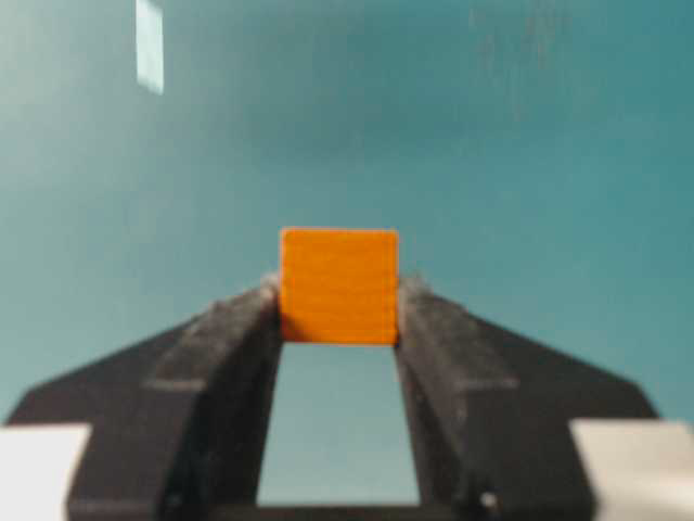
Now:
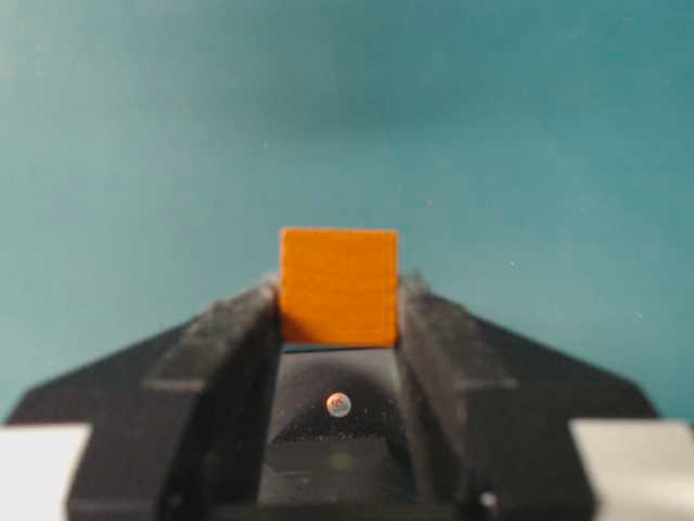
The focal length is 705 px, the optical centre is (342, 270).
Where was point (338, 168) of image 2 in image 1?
[337, 400]
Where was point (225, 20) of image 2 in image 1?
[225, 240]
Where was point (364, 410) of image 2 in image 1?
out of view
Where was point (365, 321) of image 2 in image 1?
moved
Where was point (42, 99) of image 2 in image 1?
[29, 318]
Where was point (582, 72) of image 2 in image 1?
[595, 305]
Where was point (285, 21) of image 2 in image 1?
hidden
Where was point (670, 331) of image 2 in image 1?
out of view
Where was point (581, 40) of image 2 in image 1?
[594, 272]
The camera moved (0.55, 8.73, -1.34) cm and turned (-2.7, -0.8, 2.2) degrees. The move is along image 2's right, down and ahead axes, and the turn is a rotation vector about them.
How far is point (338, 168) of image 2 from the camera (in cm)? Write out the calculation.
Match in image 1: (337, 400)
Lens distortion: small
With the camera's turn undone = (337, 400) rotated by (2.7, 0.8, -2.2) degrees = (351, 366)
Parallax in y = 366 - 168 = 198 px
Pixels from centre = 366 - 270 = 96 px
Depth = (focal length × move down - pixels from centre × move ahead) / parallax = (705 × 8.73 - 96 × (-1.34)) / 198 = (6154.65 - (-128.64)) / 198 = 6283.29 / 198 = 31.7 cm
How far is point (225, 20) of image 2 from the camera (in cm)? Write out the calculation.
Match in image 1: (225, 240)
Lens distortion: small
With the camera's turn undone = (225, 240) rotated by (2.7, 0.8, -2.2) degrees = (233, 211)
Parallax in y = 211 - 20 = 191 px
Pixels from centre = 211 - 270 = -59 px
Depth = (focal length × move down - pixels from centre × move ahead) / parallax = (705 × 8.73 - (-59) × (-1.34)) / 191 = (6154.65 - 79.06) / 191 = 6075.59 / 191 = 31.8 cm
